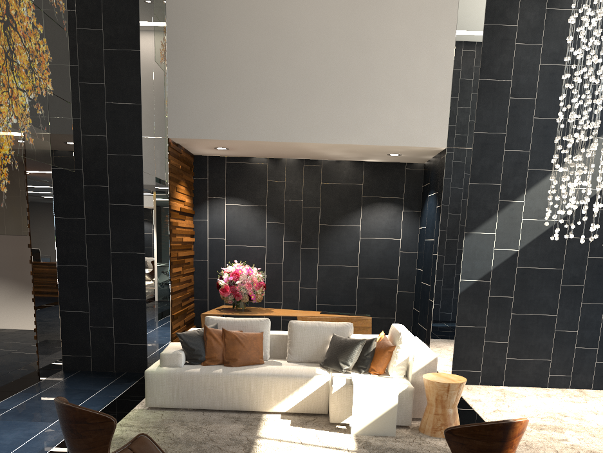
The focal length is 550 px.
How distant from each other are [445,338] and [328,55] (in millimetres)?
3514

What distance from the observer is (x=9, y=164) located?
163 inches

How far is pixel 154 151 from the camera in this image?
6.83 metres

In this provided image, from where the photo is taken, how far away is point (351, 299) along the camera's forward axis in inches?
316

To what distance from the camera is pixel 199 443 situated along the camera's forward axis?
171 inches

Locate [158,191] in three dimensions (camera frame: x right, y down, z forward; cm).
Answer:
(-168, -39, 682)

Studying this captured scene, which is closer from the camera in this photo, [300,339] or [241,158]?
[300,339]

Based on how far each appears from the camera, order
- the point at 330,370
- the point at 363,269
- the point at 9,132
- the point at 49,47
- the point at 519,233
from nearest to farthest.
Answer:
the point at 9,132 → the point at 49,47 → the point at 330,370 → the point at 519,233 → the point at 363,269

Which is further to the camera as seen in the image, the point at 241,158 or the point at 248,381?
the point at 241,158

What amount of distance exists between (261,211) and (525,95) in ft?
11.7

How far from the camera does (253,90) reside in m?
6.82

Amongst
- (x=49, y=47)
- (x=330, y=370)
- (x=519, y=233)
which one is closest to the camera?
(x=49, y=47)

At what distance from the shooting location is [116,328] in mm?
6786

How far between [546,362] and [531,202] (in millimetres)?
1945

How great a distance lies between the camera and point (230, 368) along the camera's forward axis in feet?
17.6

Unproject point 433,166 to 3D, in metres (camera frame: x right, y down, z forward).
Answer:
(1.67, -0.73, 7.41)

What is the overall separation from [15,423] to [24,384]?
4.65ft

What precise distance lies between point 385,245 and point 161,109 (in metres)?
3.42

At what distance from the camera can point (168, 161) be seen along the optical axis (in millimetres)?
6833

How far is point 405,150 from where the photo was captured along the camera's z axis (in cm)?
706

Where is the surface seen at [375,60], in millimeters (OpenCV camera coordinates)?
(828, -1795, 6801)

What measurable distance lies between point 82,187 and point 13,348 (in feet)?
9.79

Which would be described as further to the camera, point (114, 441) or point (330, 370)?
point (330, 370)
